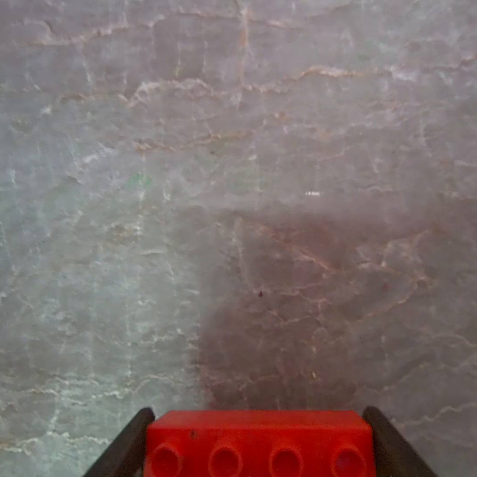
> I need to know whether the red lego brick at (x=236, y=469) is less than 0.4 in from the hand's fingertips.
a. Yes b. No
b
